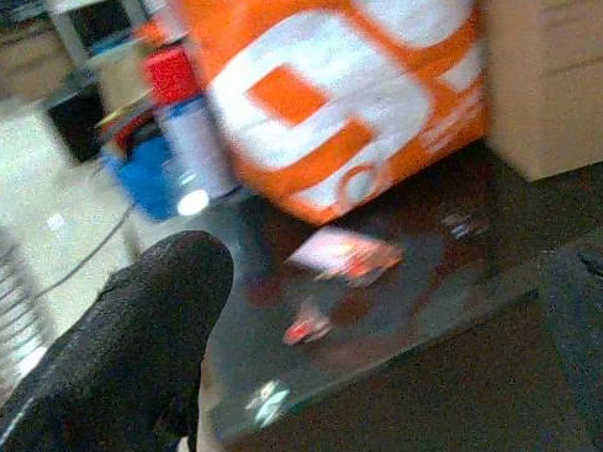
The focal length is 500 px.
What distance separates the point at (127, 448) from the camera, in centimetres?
6.7 centimetres
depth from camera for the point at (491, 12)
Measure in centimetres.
45.0 centimetres
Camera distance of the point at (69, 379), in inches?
2.4 inches
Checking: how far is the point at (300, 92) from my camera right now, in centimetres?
44.6 centimetres
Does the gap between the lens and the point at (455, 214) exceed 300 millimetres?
Yes
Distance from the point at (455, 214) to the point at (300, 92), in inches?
7.5 inches
